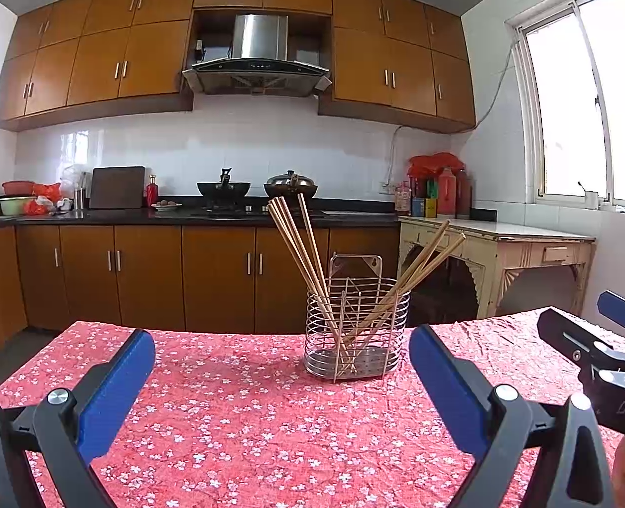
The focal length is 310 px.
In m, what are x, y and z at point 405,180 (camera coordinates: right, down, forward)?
(0.680, -0.525, 2.124)

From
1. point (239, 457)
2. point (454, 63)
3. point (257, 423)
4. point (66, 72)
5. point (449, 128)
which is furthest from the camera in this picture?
point (449, 128)

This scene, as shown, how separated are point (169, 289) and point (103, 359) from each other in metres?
1.156

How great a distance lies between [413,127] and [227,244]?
1.640 metres

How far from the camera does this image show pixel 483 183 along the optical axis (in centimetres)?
189.0

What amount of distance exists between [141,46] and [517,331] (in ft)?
7.139

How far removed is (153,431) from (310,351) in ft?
0.862

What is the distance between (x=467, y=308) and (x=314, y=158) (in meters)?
1.370

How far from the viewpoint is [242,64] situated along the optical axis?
142.3cm

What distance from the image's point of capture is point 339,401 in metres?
0.359

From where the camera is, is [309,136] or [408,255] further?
[309,136]

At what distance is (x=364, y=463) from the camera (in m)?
0.251

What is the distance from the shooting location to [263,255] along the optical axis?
1.516 m

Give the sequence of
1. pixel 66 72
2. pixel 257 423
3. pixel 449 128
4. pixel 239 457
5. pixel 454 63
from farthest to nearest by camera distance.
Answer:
pixel 449 128
pixel 454 63
pixel 66 72
pixel 257 423
pixel 239 457

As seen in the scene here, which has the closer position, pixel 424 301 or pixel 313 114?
pixel 424 301

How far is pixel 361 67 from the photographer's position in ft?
5.333

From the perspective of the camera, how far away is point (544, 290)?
137.4 cm

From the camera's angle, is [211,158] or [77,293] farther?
[211,158]

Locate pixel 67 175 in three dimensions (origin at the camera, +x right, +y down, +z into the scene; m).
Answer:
(-1.708, -0.543, 1.606)

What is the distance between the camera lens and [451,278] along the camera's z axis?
175.8 cm

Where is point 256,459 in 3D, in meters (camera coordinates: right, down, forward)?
(-0.050, 0.202, 0.248)

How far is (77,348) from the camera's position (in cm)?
36.9

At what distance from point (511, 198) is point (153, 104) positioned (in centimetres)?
232.8
